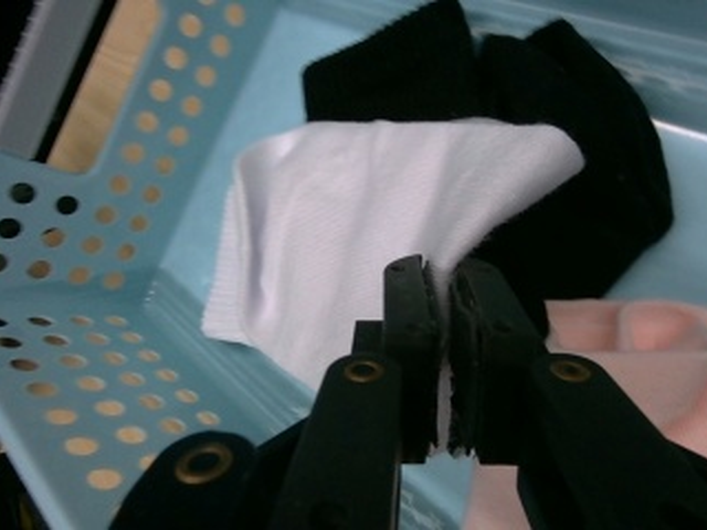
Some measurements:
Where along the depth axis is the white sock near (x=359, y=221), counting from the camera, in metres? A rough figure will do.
I'd estimate 0.15 metres.
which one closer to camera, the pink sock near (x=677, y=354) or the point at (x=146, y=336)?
Looks like the pink sock near (x=677, y=354).
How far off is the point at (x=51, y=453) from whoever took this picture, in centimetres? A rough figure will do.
Estimated at 14 centimetres.
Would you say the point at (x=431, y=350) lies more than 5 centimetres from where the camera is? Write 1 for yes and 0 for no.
1
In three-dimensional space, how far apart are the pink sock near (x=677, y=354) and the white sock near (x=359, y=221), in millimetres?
About 92 millimetres, straight-line.
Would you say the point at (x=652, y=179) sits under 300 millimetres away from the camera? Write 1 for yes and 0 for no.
1
